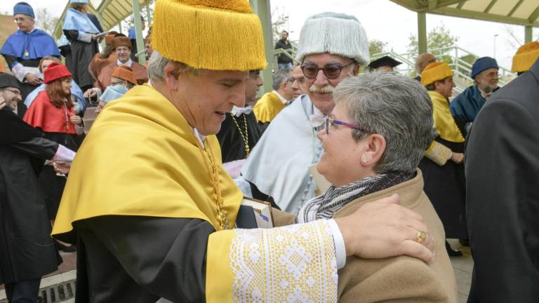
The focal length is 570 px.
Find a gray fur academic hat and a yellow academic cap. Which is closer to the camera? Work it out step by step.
Gray fur academic hat: pixel (334, 37), depth ≈ 155.3 cm
Yellow academic cap: pixel (435, 73), depth ≈ 297.7 cm
Depths: 155.3 < 297.7
Answer: gray fur academic hat
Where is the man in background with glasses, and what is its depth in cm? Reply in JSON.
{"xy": [307, 112], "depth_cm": 164.2}
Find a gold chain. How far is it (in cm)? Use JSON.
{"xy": [215, 183], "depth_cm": 122.8}
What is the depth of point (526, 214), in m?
1.201
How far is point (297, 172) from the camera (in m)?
1.544
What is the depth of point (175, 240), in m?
0.962
